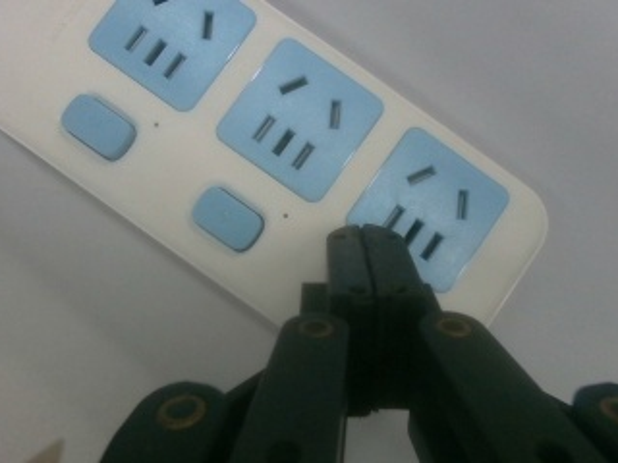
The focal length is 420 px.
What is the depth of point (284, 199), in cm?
11.2
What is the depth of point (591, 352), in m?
0.14
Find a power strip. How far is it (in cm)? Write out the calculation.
Position in the image: (203, 114)
Endpoints: (167, 244), (314, 37)
Span in pixels = sqrt((314 - 167)^2 + (244 - 37)^2) = 254 px
True span: about 6.9 cm
Distance = focal length * true span / span in pixels = 420 * 6.9 / 254 = 11.4 cm
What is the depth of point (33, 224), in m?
0.14
